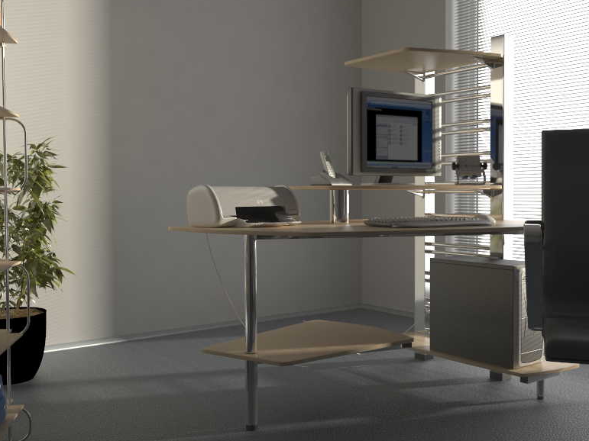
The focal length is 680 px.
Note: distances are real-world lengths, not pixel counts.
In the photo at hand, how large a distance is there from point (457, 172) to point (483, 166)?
0.12 m

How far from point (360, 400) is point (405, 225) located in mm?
836

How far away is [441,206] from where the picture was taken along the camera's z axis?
176 inches

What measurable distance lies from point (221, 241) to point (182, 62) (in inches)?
45.2

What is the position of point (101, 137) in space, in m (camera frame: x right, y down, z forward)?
(-1.10, -0.47, 3.86)

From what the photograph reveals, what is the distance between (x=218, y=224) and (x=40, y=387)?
4.08 ft

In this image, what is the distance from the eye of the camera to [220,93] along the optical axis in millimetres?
4313

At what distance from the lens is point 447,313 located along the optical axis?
3.03 m

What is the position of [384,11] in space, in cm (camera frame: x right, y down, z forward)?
(64, -150, 482)

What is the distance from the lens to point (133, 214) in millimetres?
3986

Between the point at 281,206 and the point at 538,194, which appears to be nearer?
the point at 281,206

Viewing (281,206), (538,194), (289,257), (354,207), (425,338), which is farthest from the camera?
(354,207)

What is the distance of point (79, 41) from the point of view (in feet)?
12.3

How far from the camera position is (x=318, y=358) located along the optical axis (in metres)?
2.41

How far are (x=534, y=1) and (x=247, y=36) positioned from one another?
179cm

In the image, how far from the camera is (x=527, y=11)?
4003mm

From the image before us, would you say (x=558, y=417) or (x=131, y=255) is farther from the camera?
(x=131, y=255)

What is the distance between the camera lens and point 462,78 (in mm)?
4461

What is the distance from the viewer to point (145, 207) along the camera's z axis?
4032mm

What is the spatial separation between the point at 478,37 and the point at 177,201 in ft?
7.24

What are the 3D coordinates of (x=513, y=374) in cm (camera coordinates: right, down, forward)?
(88, 62, 273)

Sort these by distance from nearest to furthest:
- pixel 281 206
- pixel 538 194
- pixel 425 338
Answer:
pixel 281 206
pixel 425 338
pixel 538 194

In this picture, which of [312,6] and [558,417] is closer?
[558,417]
